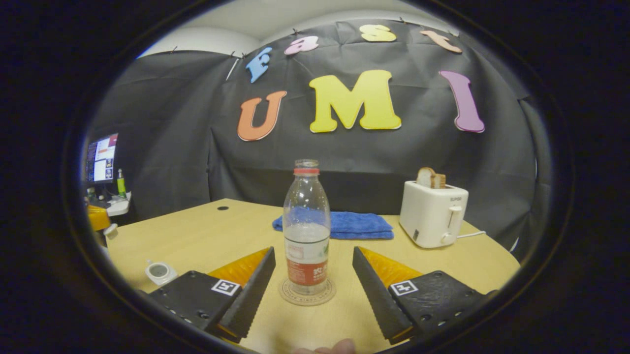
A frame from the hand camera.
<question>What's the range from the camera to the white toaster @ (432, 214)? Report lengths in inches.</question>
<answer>around 11.3 in</answer>
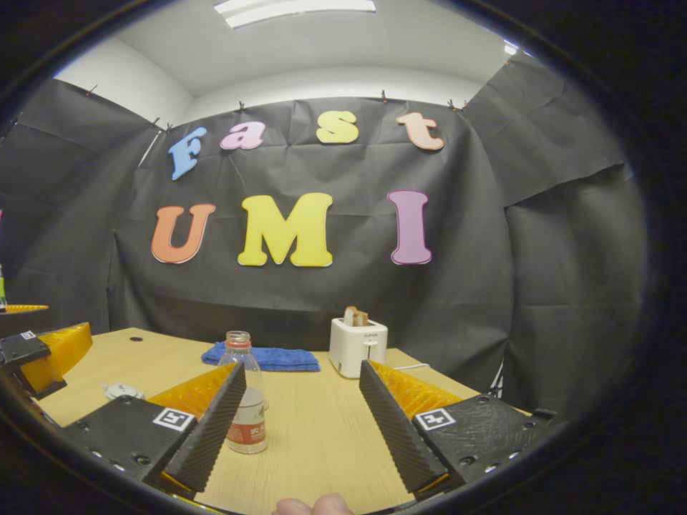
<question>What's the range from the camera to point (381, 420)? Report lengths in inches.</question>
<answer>around 3.6 in</answer>
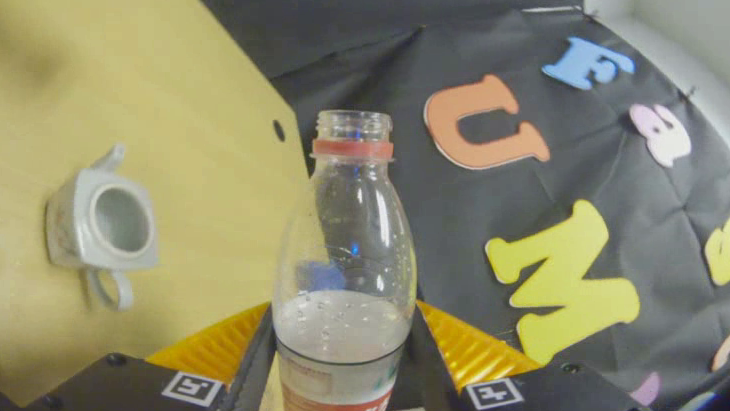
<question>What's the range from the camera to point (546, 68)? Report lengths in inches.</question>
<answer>around 29.3 in</answer>
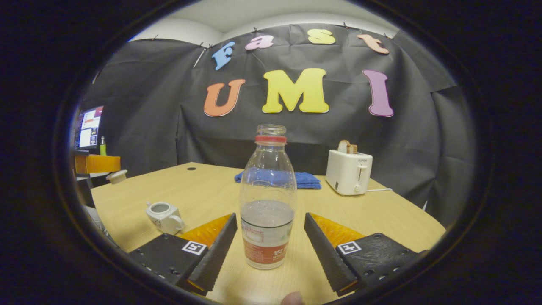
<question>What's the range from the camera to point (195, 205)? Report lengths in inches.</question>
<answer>around 12.8 in</answer>
